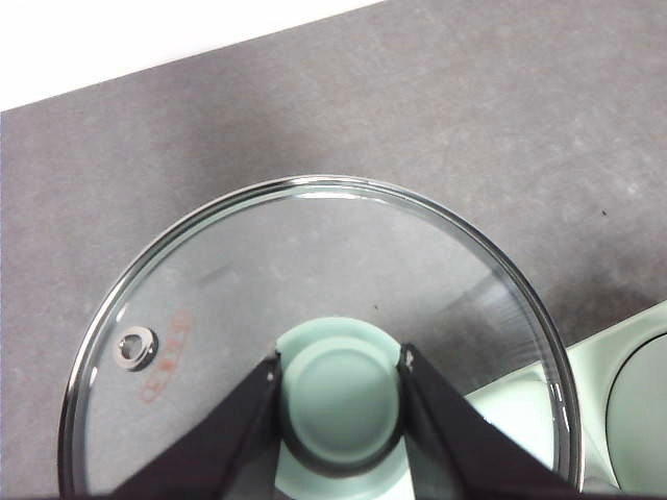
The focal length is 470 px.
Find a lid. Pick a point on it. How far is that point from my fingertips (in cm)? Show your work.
Where the fingertips would meet: at (345, 364), depth ≈ 12.3 cm
Lid: at (339, 270), depth ≈ 36.6 cm
Ahead = object depth - fingertip depth = 36.6 - 12.3 = 24.3 cm
Right of the fingertips ≈ -0.3 cm
Down from the fingertips ≈ -1.4 cm
Total distance = √(ahead² + right² + down²) = √(24.3² + (-0.3)² + (-1.4)²) = 24.3 cm
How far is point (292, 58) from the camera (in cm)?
45.8
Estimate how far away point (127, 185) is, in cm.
40.1
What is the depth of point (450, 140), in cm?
43.7
